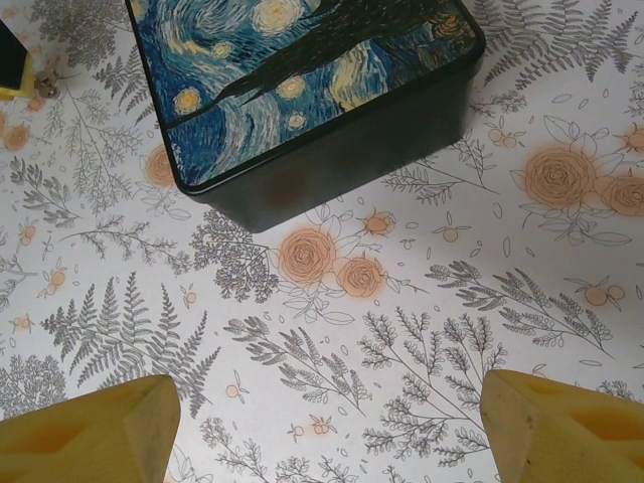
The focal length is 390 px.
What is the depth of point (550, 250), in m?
0.241
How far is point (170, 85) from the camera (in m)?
0.232
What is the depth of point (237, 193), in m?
0.222
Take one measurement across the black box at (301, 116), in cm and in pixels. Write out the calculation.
True size ≈ 18.2 cm
Edges: (158, 116), (464, 116)
Size in pixels = 464 - 158 = 306 px
